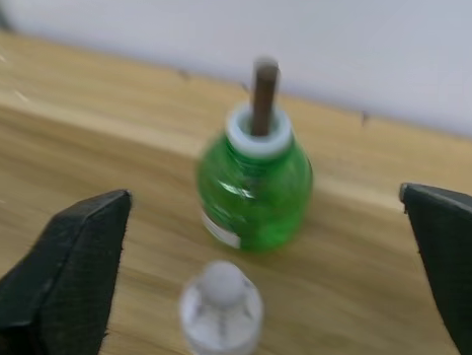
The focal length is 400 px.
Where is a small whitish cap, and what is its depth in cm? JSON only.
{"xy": [221, 310], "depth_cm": 12.4}
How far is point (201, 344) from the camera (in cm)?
13.1
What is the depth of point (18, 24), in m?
0.272
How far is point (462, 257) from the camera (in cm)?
7.2
